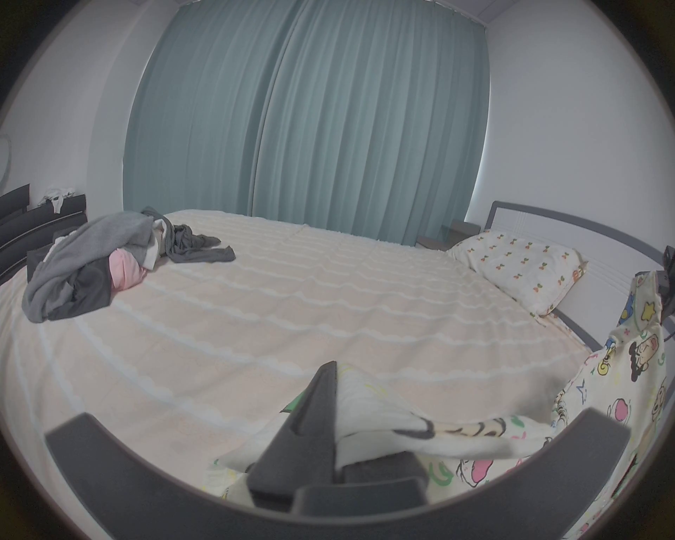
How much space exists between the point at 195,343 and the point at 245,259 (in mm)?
287

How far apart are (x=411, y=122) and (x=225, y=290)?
149.5cm

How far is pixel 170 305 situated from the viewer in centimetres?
22.4

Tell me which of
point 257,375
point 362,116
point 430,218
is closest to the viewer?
point 257,375

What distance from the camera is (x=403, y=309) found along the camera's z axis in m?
0.35

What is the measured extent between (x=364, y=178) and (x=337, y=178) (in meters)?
0.19

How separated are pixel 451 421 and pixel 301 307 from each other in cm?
26.1

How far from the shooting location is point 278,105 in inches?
37.84

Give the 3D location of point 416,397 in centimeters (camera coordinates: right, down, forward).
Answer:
(8.8, 14.0, 16.3)

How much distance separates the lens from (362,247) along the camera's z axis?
2.539 feet

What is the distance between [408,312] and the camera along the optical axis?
0.34 m

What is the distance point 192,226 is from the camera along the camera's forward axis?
0.62 m

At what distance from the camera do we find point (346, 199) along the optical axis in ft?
4.04

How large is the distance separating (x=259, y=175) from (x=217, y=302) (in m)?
1.20

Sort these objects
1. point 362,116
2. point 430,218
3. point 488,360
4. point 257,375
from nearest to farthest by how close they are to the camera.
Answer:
point 257,375 → point 488,360 → point 362,116 → point 430,218

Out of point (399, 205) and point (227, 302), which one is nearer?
point (227, 302)

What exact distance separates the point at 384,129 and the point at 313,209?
2.512 feet

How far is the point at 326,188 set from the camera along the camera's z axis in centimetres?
119.8

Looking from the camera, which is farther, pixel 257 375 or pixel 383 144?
pixel 383 144

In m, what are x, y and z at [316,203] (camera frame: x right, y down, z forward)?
(-0.141, -0.471, 1.237)

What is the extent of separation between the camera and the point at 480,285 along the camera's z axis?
1.910 ft

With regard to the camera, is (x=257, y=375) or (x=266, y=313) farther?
(x=266, y=313)

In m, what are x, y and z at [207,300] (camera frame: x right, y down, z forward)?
(-0.213, 0.051, 0.262)
